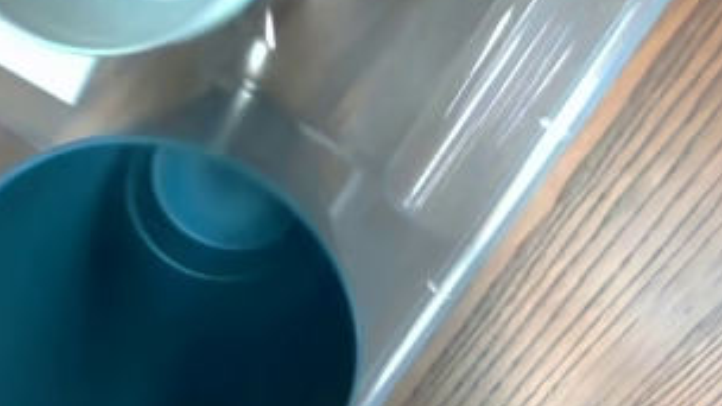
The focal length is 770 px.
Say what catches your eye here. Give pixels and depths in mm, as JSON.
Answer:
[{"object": "container wall", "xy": [511, 84], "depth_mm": 325}, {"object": "upright blue cup", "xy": [148, 333], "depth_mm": 252}]

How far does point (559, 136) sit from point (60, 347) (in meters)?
0.22

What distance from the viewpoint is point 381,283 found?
34.5cm

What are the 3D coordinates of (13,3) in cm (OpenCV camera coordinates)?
(-8.5, -4.9, 18.4)

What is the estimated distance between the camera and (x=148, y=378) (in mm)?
226

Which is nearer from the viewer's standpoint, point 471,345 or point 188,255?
point 188,255

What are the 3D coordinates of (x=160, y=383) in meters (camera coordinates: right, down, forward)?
(-0.060, 0.053, 0.225)

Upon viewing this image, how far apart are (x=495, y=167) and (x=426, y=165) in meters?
0.03

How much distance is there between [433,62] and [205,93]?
0.311 ft

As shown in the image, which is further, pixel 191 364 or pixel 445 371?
pixel 445 371

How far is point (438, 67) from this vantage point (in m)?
0.32

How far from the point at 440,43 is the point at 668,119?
103mm

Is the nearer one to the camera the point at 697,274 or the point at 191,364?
the point at 191,364

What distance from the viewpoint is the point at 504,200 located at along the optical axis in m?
0.34

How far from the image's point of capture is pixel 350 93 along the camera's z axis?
321mm

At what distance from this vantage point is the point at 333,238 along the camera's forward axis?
1.111 ft

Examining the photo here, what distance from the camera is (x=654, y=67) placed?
326 mm

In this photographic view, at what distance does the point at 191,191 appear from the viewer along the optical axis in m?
0.32
